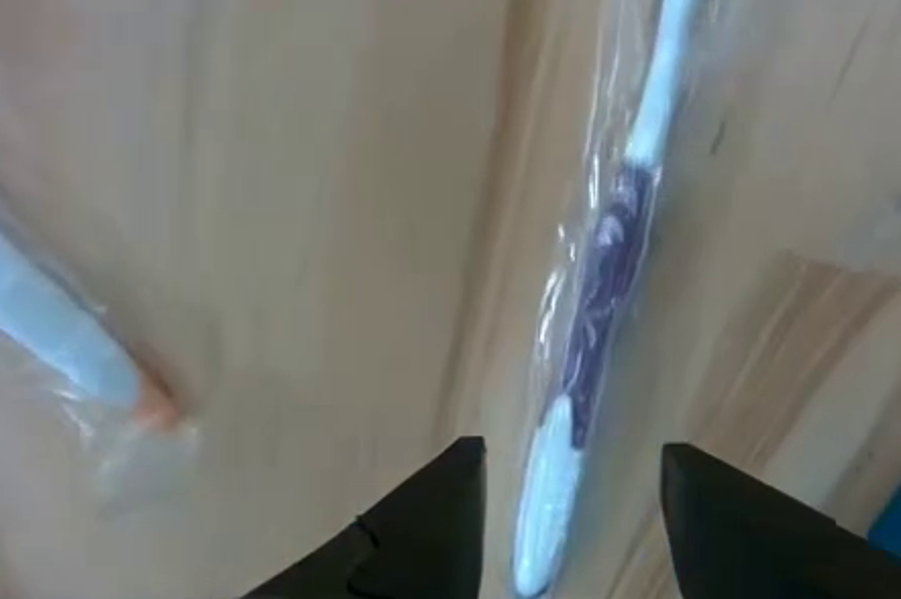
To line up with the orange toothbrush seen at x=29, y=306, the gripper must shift left.
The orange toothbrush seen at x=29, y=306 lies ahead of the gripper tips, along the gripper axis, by 3.4 centimetres.
